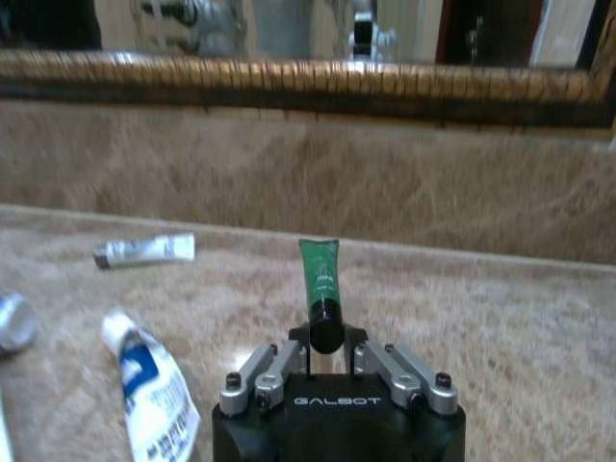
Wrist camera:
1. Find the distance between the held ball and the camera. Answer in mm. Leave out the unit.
Held ball not visible
2. green tube visible? (yes/no)
Yes
3. which one closer to camera, pixel <443, 107> or pixel <408, 388>?
pixel <408, 388>
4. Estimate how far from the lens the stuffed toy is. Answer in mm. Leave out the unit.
Not visible
